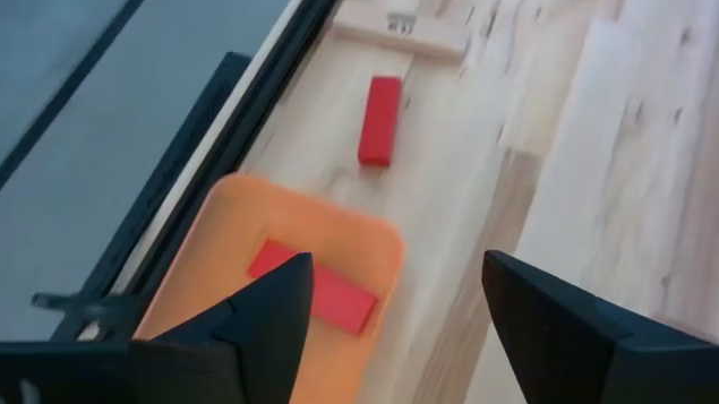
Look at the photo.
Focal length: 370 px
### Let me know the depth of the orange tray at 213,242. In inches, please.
roughly 9.6 inches

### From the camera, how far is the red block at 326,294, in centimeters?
roughly 25.0 centimeters

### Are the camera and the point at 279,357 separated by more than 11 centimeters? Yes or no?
no

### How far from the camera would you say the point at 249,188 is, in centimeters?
roughly 23.6 centimeters

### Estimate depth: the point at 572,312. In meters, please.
roughly 0.067 meters

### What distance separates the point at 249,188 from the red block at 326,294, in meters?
roughly 0.088 meters

